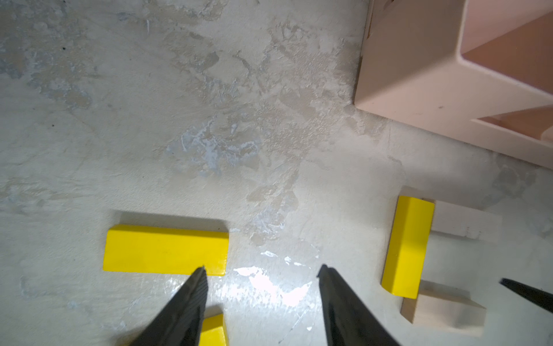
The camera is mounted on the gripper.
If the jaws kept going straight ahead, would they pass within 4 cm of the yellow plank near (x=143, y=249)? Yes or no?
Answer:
no
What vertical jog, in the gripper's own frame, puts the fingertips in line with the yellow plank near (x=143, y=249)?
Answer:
3.1 cm down
